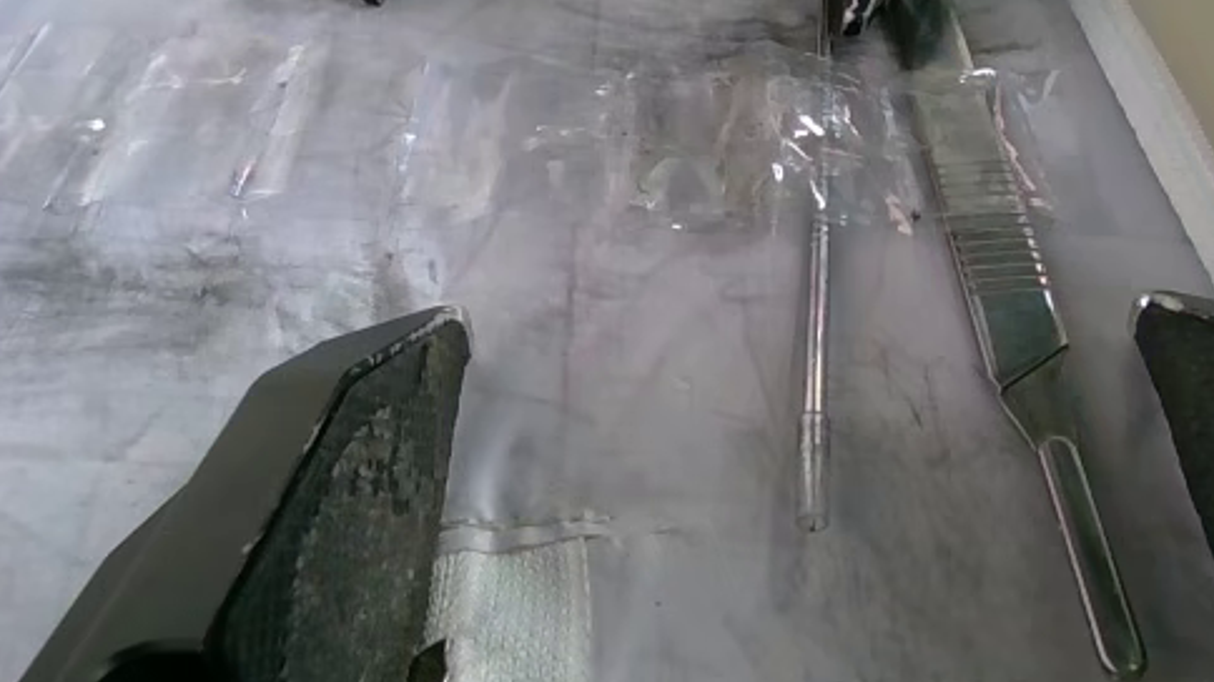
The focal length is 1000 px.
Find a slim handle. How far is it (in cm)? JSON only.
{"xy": [1114, 630], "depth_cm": 8.3}
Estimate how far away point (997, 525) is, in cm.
9.0
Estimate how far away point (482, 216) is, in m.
0.116
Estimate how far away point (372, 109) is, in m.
0.129
